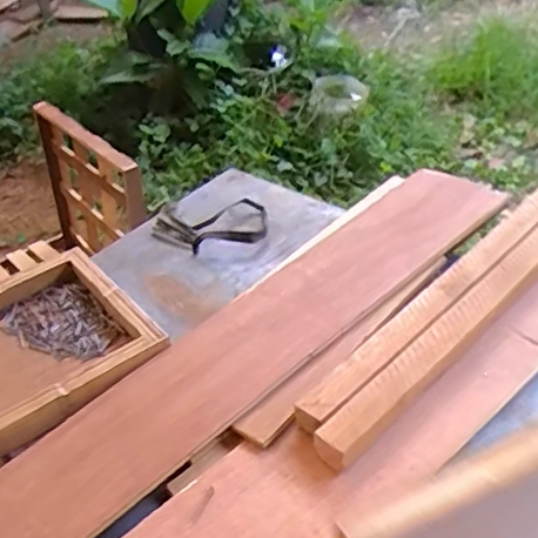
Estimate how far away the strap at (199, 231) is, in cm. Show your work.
Opposite edges: (152, 231), (267, 222)
True size ≈ 15.5 cm
Size in pixels = √((267 − 152)² + (231 − 222)²) = 115 px
Focal length ≈ 660 px
Distance from the camera = focal length × true size ÷ size in pixels = 660 × 15.5 ÷ 115 = 89.0 cm
